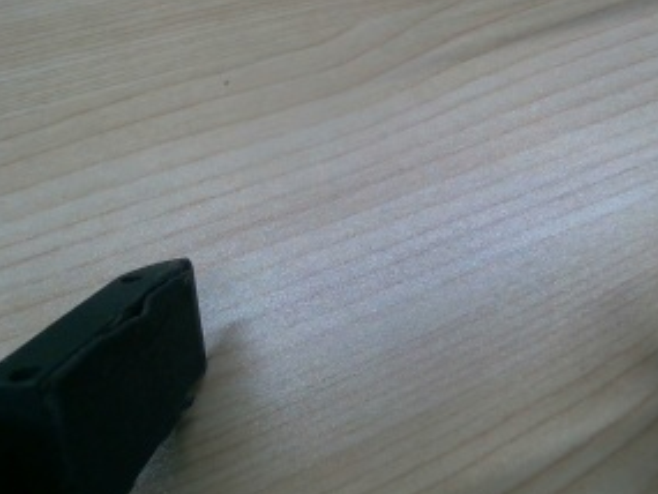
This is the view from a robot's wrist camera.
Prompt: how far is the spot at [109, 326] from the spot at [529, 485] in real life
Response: 2.8 inches

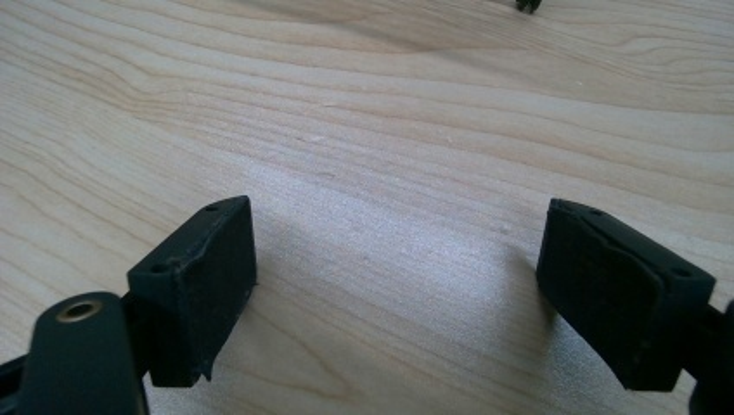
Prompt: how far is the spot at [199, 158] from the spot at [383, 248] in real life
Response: 2.6 inches

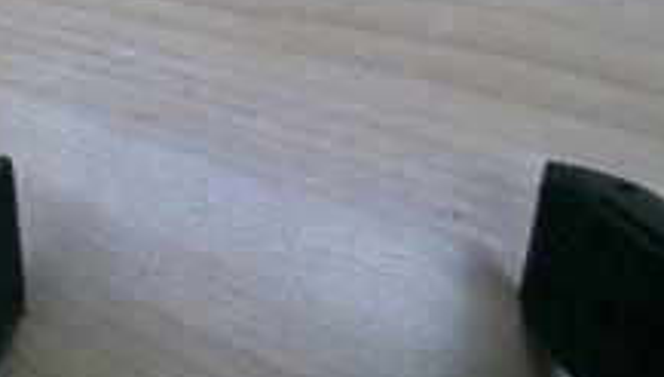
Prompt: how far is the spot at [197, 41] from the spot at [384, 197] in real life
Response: 1.8 inches

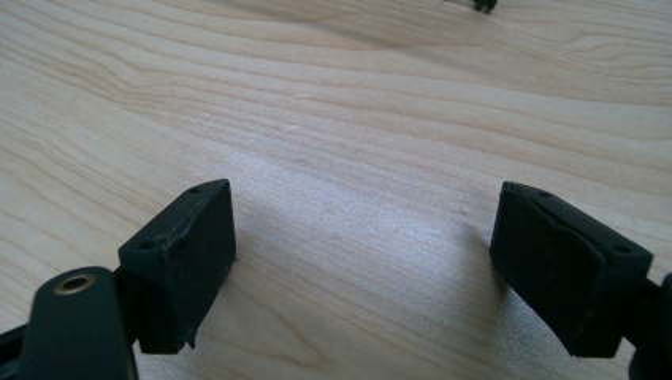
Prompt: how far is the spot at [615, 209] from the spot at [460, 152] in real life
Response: 2.0 inches

